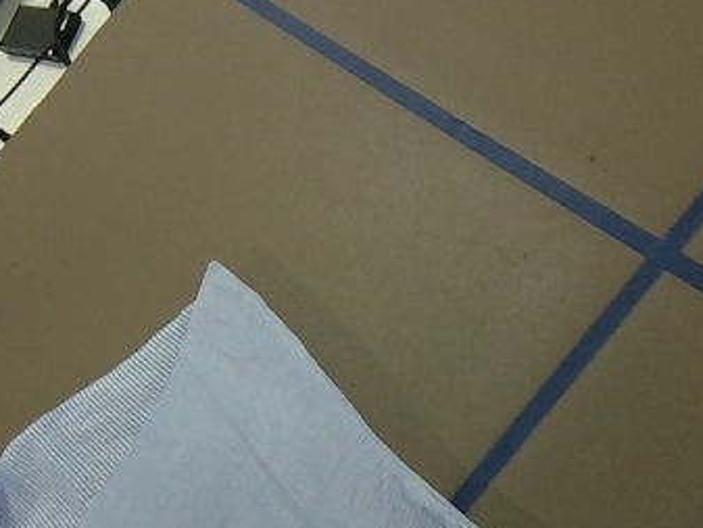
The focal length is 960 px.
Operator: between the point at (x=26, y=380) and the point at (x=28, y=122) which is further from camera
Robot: the point at (x=28, y=122)
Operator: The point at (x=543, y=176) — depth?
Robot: 46.2 cm
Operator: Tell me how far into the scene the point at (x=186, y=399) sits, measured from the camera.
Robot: 49.3 cm
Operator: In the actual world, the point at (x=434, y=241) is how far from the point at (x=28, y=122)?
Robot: 31.6 cm
